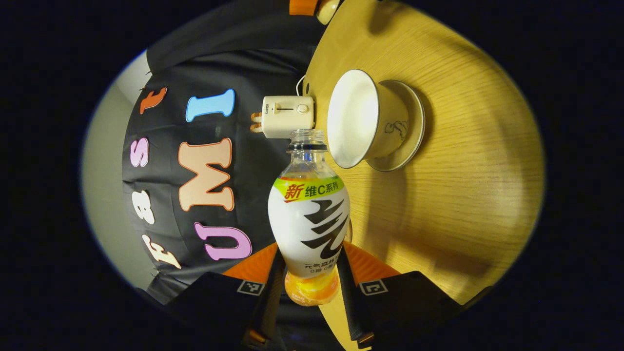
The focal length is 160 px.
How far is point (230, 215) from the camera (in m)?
0.65
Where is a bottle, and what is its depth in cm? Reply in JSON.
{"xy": [308, 206], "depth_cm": 8.2}
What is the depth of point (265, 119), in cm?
39.8
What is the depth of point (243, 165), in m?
0.66
